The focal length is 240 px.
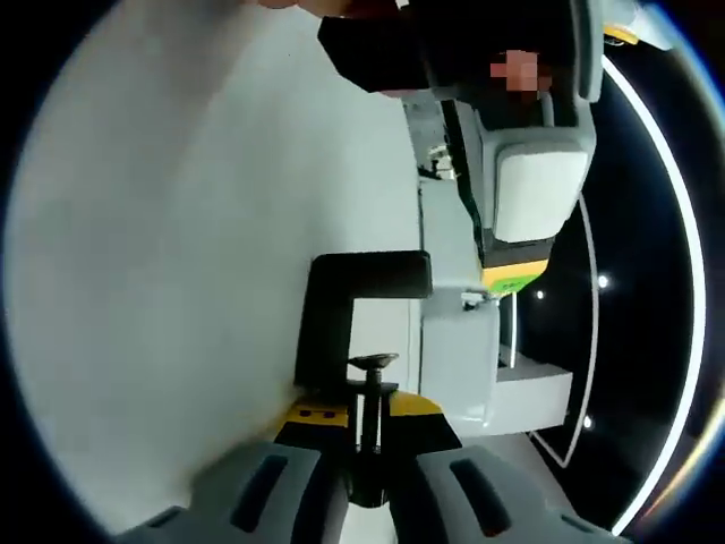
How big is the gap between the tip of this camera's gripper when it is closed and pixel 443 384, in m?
0.658

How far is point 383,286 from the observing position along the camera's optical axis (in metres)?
0.105

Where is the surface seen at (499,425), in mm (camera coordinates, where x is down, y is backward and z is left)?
(1879, -2199, -1543)

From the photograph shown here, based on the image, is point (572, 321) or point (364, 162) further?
point (572, 321)

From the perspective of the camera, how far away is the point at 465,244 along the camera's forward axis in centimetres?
71.3

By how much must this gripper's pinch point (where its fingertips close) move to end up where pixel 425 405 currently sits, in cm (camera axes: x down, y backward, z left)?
(-0.1, 4.2, -1.0)

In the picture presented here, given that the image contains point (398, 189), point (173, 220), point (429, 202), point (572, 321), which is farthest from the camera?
point (572, 321)

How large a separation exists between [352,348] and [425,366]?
0.628 m

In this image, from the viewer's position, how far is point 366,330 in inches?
7.77

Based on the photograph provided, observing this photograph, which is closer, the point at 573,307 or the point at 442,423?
the point at 442,423

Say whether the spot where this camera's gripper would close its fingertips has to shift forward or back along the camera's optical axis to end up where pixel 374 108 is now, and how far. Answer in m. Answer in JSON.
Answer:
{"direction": "forward", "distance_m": 0.118}

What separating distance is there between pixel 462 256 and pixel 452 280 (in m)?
0.081

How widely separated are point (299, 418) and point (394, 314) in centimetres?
24.6

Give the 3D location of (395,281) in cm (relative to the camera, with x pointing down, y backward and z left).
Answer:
(0.4, -10.4, -1.0)

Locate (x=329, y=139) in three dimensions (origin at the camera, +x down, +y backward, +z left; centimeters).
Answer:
(-8.3, -13.1, 2.8)

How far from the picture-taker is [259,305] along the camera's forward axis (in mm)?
77

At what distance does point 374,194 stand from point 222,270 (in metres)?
0.195

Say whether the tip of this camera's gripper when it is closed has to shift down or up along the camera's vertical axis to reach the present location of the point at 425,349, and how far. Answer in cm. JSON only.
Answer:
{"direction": "down", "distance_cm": 18.9}

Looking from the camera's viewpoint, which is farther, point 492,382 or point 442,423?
point 492,382

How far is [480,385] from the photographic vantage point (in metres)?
0.622

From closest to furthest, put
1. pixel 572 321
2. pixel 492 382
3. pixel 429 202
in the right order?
pixel 492 382 < pixel 429 202 < pixel 572 321

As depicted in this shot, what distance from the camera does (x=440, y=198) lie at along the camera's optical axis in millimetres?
769

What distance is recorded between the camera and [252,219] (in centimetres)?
7.4

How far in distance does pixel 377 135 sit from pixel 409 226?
0.867 feet

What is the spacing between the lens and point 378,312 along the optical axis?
0.237m

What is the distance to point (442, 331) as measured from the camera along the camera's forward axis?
71.0cm

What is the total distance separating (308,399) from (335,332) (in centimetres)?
3.4
